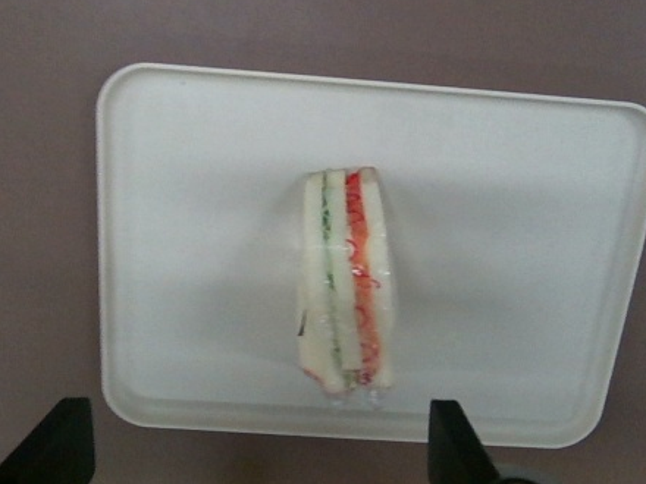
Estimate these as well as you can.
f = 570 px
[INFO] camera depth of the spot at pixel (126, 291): 40.8 cm.
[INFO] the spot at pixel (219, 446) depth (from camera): 45.1 cm.
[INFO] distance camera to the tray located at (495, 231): 40.6 cm.
